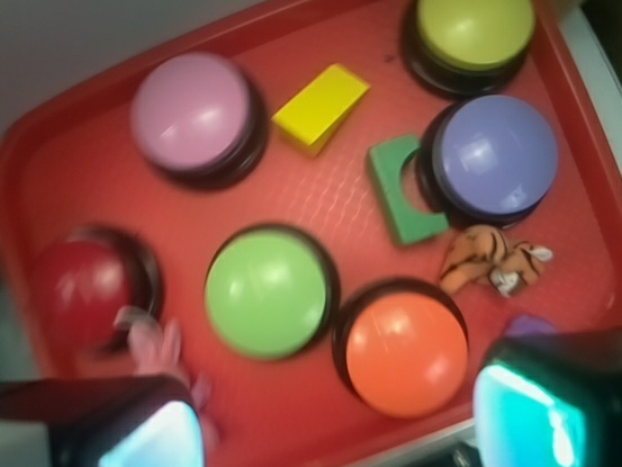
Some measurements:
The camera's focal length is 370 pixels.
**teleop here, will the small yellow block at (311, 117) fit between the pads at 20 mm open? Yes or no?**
no

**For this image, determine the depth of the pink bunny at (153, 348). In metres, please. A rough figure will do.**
~0.24 m

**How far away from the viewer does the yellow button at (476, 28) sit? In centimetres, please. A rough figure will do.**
~21 cm

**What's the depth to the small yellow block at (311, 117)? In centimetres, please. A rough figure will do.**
~23 cm

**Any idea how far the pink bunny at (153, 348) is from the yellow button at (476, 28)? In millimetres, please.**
~283 mm

